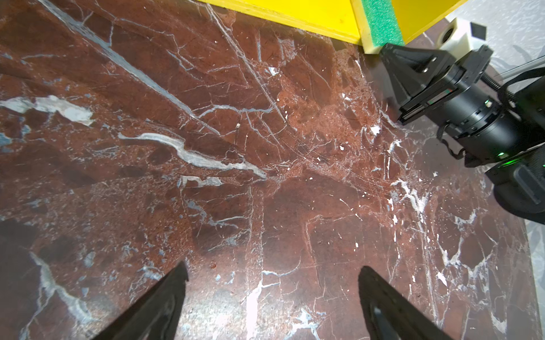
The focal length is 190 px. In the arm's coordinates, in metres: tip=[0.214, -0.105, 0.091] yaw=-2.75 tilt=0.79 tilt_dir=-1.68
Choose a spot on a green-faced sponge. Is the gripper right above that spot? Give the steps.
Green-faced sponge: at (382, 24)
Spot straight below the gripper: (226, 249)
Error right in the image ≈ 0.205 m
Error up in the image ≈ 0.281 m
Image right, in the arm's axes = (cos(yaw), sin(yaw)) = (cos(-2.75), sin(-2.75)) = (-0.924, -0.382)
Image up, in the arm's axes = (-sin(yaw), cos(yaw)) = (0.382, -0.924)
Move = error right × image right + error up × image up = 0.205 × (-0.924, -0.382) + 0.281 × (0.382, -0.924) = (-0.082, -0.338) m
Goal = tip + move = (0.214, -0.105) + (-0.082, -0.338) = (0.132, -0.443) m
Length of the move = √((-0.082)² + (-0.338)²) = 0.348 m
Lined up (within 0.02 m)? 0.348 ≥ 0.02, so no
